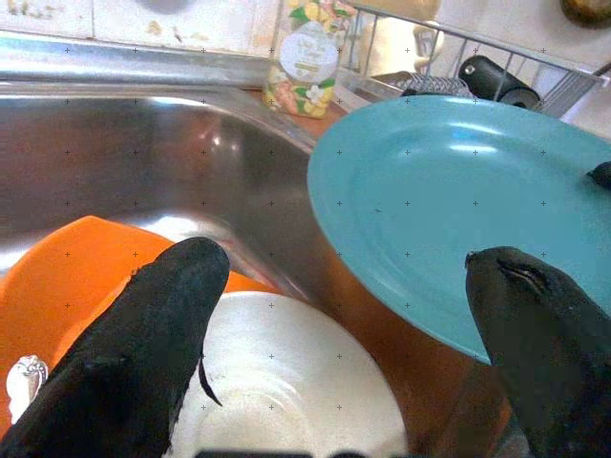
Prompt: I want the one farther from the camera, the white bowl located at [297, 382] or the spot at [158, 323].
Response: The white bowl located at [297, 382]

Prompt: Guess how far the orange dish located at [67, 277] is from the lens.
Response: 0.261 m

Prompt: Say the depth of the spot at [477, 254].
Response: 0.094 m

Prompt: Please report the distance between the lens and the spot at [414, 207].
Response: 0.230 m

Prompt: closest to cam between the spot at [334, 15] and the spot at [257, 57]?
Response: The spot at [334, 15]

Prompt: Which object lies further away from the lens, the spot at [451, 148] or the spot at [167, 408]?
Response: The spot at [451, 148]

